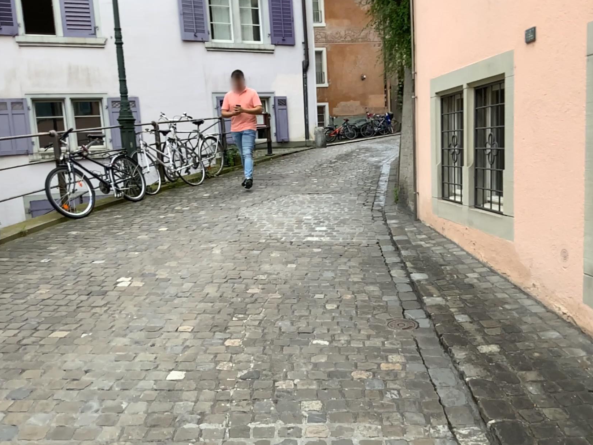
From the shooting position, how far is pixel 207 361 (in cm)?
296

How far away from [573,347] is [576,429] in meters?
0.71

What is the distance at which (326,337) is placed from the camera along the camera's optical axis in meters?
3.23

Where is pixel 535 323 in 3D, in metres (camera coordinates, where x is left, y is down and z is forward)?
(-1.31, 0.55, 3.13)

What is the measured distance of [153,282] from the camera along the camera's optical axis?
13.9 ft

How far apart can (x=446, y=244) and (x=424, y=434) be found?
9.19ft

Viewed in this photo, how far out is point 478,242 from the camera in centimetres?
434

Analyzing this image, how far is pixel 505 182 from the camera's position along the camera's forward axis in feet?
12.7

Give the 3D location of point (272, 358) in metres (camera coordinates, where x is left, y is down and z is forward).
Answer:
(0.12, 0.71, 2.98)

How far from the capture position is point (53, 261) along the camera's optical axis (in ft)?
15.9

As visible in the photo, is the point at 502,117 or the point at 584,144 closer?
the point at 584,144

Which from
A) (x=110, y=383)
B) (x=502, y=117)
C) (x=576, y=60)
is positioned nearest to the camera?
(x=110, y=383)

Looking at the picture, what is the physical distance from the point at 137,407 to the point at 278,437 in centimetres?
67

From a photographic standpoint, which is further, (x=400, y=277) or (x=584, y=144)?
(x=400, y=277)

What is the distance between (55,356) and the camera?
9.93ft

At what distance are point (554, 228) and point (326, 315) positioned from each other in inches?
55.6

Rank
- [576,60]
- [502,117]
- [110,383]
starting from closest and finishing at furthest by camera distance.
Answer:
[110,383] < [576,60] < [502,117]

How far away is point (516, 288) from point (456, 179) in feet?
4.74

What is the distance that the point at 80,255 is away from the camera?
198 inches

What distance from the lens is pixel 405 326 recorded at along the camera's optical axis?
333cm

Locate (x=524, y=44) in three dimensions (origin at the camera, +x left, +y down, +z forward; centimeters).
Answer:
(-138, -108, 346)

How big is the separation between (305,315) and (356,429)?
125cm
